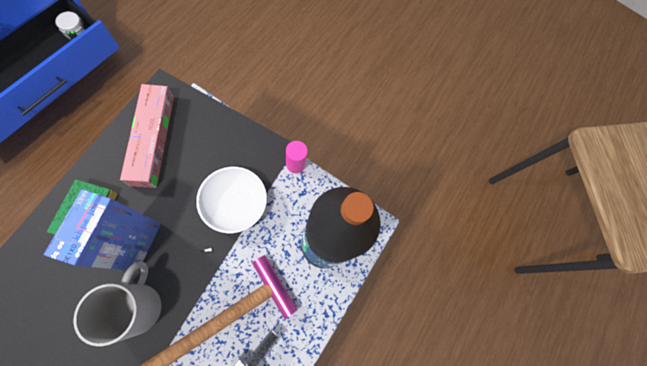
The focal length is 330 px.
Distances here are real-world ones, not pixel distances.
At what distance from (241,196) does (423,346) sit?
98.1cm

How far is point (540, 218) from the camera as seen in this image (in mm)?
1422

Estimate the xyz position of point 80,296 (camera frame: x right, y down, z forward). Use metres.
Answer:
(-0.404, 0.190, 0.552)

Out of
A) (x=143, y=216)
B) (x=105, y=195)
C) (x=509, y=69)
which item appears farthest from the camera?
(x=509, y=69)

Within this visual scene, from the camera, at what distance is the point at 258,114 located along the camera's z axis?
1.427 m

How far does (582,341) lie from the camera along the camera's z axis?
128.6cm

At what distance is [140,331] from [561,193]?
5.420 ft

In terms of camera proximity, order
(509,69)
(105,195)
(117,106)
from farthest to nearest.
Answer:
(509,69) > (117,106) > (105,195)

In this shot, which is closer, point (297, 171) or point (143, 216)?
point (143, 216)

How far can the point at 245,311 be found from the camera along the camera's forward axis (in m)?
0.551

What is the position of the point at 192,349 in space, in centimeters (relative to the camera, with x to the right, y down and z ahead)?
(-21.1, 26.9, 53.5)

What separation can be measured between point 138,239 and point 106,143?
0.224 metres

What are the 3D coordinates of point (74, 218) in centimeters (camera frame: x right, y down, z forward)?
(-31.3, 4.5, 41.7)

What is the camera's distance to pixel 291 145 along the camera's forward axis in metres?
0.594

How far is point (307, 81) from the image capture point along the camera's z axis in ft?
4.925

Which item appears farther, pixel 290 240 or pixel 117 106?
pixel 117 106

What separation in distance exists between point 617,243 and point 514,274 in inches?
18.32

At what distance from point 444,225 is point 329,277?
90.5cm

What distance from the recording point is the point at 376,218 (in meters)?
0.386

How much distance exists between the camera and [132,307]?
0.552 meters

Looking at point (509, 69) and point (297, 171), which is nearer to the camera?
point (297, 171)

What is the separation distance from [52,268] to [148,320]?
204 mm

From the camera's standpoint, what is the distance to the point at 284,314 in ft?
1.821
